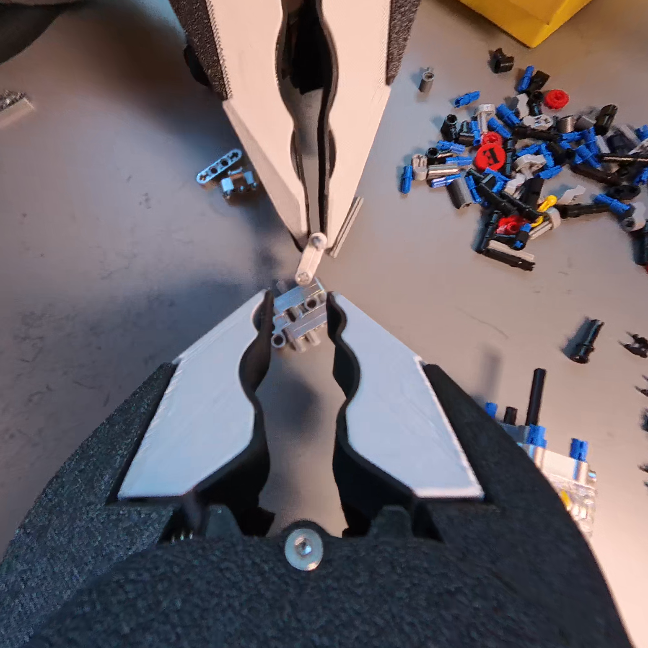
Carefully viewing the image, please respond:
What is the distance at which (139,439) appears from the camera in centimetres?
7.0

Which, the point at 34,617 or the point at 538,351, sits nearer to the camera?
the point at 34,617

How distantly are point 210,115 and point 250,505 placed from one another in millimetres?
230

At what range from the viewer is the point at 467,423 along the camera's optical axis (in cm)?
8.0

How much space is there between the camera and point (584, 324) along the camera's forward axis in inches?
7.08

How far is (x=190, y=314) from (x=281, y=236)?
67mm

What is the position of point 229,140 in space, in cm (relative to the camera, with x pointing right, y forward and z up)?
(-6.0, 21.0, 11.4)

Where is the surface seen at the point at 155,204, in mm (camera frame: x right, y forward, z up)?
(-101, 197, 71)

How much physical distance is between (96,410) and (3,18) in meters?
0.27

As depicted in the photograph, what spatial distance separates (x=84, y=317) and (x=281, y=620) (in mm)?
190

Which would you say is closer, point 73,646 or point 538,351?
point 73,646

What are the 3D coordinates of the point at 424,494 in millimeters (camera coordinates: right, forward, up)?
(19, 64, -32)

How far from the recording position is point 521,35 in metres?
0.22

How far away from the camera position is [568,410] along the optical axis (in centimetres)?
16.8

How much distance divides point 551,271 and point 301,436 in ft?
0.51

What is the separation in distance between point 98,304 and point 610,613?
218 mm

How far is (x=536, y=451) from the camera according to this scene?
0.13 metres

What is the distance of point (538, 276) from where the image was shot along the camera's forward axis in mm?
187

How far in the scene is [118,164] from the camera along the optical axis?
8.06 inches

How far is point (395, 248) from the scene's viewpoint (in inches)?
7.51
